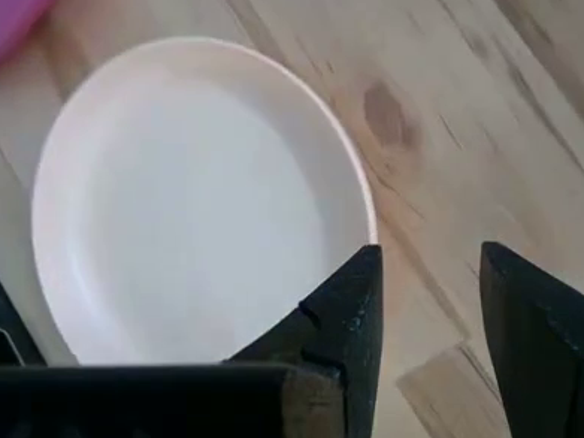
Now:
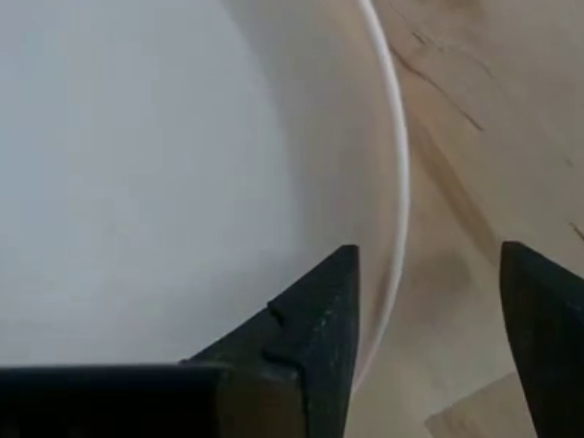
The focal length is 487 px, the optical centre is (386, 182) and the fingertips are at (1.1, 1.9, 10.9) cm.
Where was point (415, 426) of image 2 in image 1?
[390, 385]
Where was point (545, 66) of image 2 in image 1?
[454, 183]
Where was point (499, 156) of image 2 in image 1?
[432, 231]
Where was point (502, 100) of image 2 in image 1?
[432, 201]
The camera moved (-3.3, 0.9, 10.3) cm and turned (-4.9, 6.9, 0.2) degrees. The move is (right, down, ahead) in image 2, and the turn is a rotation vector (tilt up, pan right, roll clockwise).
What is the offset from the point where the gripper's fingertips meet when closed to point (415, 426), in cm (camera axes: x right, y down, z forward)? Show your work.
Same point in image 1: (390, 385)
Lens distortion: small
With the camera's turn undone = (390, 385) rotated by (4.9, -6.9, -0.2) degrees = (333, 339)
Shift in y = 339 - 426 = -87 px
Pixels from centre = 339 - 182 = 157 px
Depth = (focal length * move down - pixels from centre * move ahead) / shift = (487 * 0.9 - 157 * 10.3) / (-87) = (438.3 - 1617.1) / (-87) = -1178.8 / (-87) = 13.5 cm
Right of the camera = (x - centre x) * depth / focal length = (415 - 386) * 13.5 / 487 = 0.8 cm
Down from the camera = (y - centre y) * depth / focal length = (426 - 182) * 13.5 / 487 = 6.8 cm
Offset = (right, down, depth) - fingertips = (0.8, 6.8, 13.5) - (1.1, 1.9, 10.9) = (-0.3, 4.9, 2.6) cm
Would the fingertips close on that exact spot? no
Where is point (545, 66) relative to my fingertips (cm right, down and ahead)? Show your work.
Same point in image 1: (454, 183)
Lens distortion: small
With the camera's turn undone = (454, 183) rotated by (4.9, -6.9, -0.2) degrees = (395, 141)
Shift in x = 395 - 545 = -150 px
Pixels from centre = 395 - 386 = 9 px
Depth = (focal length * move right - pixels from centre * move ahead) / shift = (487 * (-3.3) - 9 * 10.3) / (-150) = (-1607.1 - 92.7) / (-150) = -1699.8 / (-150) = 11.3 cm
Right of the camera = (x - centre x) * depth / focal length = (545 - 386) * 11.3 / 487 = 3.7 cm
Down from the camera = (y - centre y) * depth / focal length = (66 - 182) * 11.3 / 487 = -2.7 cm
Offset = (right, down, depth) - fingertips = (3.7, -2.7, 11.3) - (1.1, 1.9, 10.9) = (2.6, -4.6, 0.4) cm
Would the fingertips close on that exact spot? no
